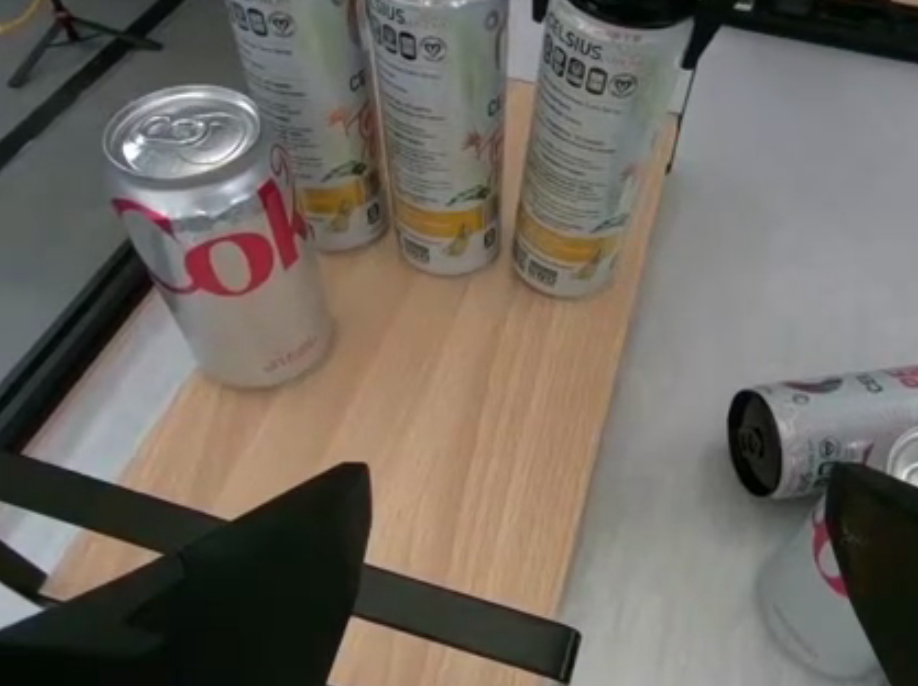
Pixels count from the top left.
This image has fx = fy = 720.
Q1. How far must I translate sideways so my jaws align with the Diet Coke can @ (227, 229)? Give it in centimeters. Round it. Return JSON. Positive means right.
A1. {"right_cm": -12}

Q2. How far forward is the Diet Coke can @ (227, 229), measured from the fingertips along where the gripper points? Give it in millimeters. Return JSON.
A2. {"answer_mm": 161}

